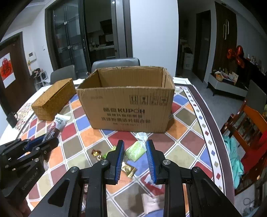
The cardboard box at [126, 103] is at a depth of 0.226 meters.
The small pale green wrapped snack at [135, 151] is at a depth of 0.115 meters.
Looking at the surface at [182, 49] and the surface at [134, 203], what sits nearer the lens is the surface at [134, 203].
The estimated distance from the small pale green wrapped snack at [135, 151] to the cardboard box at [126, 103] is 0.131 meters.
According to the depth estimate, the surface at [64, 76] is 0.771 meters from the camera.
